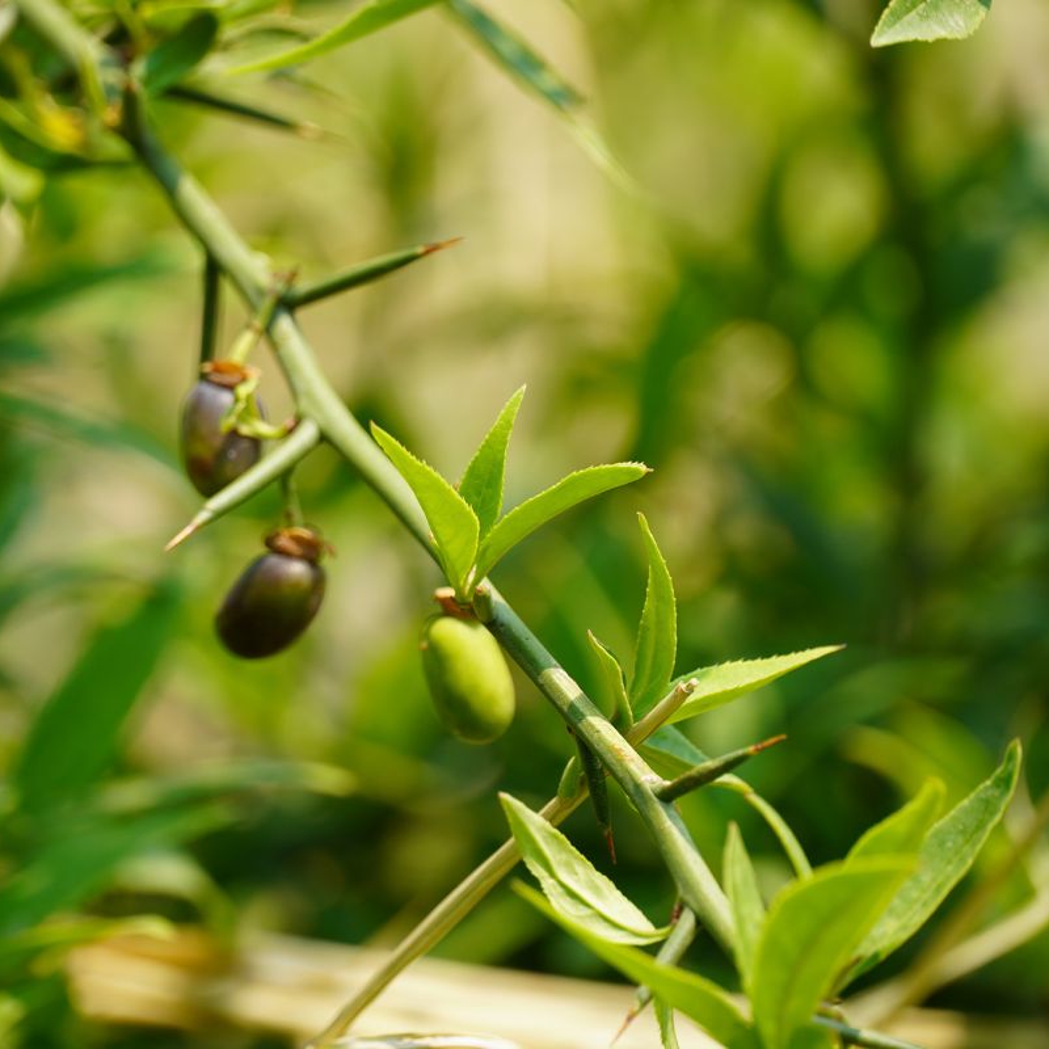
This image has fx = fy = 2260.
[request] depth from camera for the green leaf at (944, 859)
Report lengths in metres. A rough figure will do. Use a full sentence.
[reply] The camera sees the green leaf at (944, 859) at a depth of 0.16 meters.
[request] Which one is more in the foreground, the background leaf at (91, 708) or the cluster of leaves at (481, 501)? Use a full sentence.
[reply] Of the background leaf at (91, 708) and the cluster of leaves at (481, 501), the one in front from the camera's view is the cluster of leaves.
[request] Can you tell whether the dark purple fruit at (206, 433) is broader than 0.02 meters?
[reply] No
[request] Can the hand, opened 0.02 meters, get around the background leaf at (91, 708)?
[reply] Yes
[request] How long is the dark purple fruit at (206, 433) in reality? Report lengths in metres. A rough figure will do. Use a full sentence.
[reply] The true length of the dark purple fruit at (206, 433), not its pixel size, is 0.01 meters.
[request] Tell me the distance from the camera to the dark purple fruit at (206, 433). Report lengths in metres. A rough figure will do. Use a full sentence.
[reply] The dark purple fruit at (206, 433) sits 0.19 meters from the camera.
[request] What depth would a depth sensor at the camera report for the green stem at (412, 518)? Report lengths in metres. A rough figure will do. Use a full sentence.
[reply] The scene depth at the green stem at (412, 518) is 0.17 meters.
